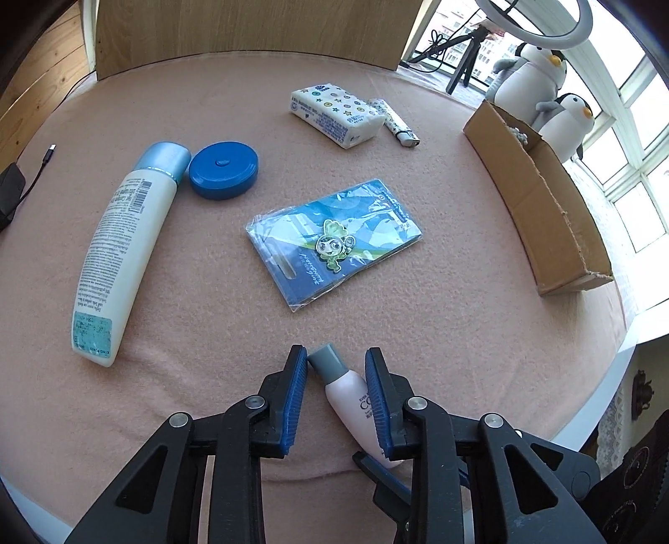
Next, the distance between the point at (376, 286) and the point at (194, 114). [centimeters] Number only.
=> 23.1
Do you think the point at (194, 114) or the point at (470, 414) is closer to the camera?
=> point at (470, 414)
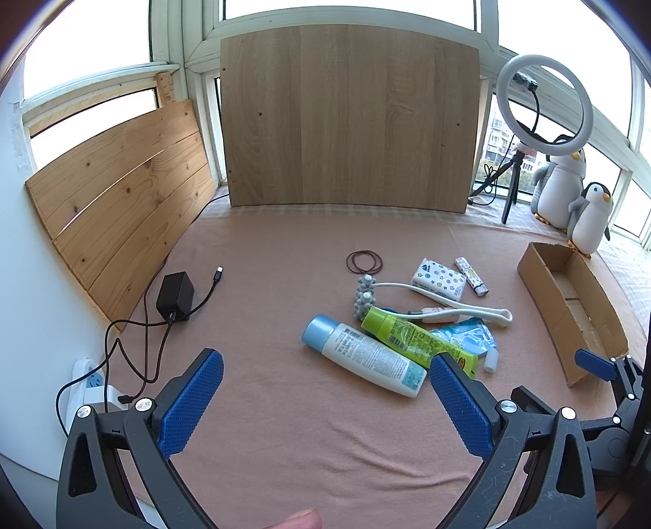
Next, the distance between the point at (374, 155) and the point at (369, 439). [centimeters] Number only.
=> 48.8
Do you think the point at (267, 410) or the point at (374, 155) is closer to the camera?
=> point at (267, 410)
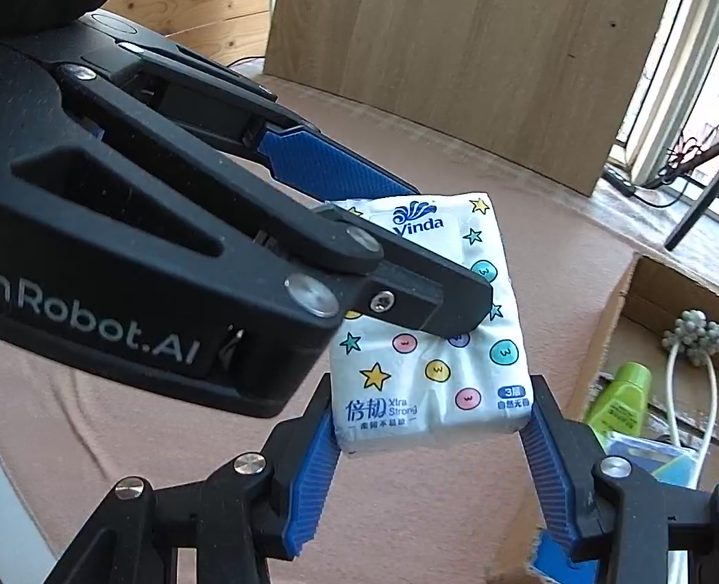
Next, the distance between the point at (508, 179) and the point at (484, 111). [centimeters] Number only.
=> 9.8
Do you think the point at (133, 419) or the point at (157, 44) is closer to the camera?
=> point at (157, 44)
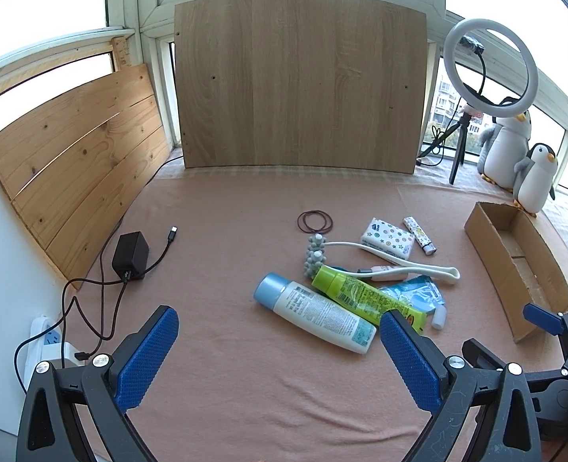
Next, the distance between the point at (309, 200) and the point at (132, 273). [centimeters] Number only.
=> 31.9
Do you think the point at (114, 180) or the point at (132, 273) is closer to the camera?
=> point at (132, 273)
